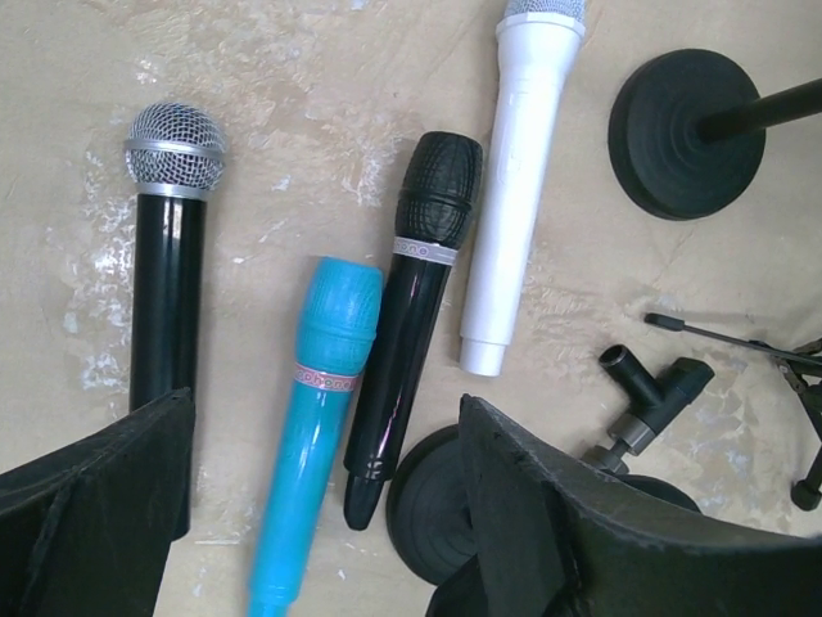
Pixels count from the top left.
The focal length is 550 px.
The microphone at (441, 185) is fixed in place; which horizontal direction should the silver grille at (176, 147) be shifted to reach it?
Right.

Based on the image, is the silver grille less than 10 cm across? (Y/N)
Y.

